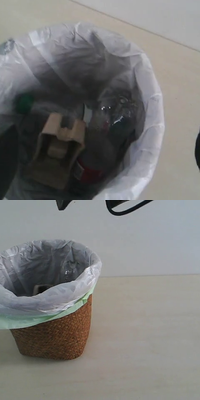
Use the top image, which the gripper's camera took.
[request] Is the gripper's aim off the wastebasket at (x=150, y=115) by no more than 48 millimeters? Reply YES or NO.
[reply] NO
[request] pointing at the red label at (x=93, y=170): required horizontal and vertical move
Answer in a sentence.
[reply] Move the gripper 21 millimeters to the left and 181 millimeters down.
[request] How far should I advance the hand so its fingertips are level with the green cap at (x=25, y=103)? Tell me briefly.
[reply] Looks like 241 millimeters.
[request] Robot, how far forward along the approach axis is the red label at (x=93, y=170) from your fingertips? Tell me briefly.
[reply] Still 177 millimeters.
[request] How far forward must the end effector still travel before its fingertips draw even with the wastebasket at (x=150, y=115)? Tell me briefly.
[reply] Close to 110 millimeters.
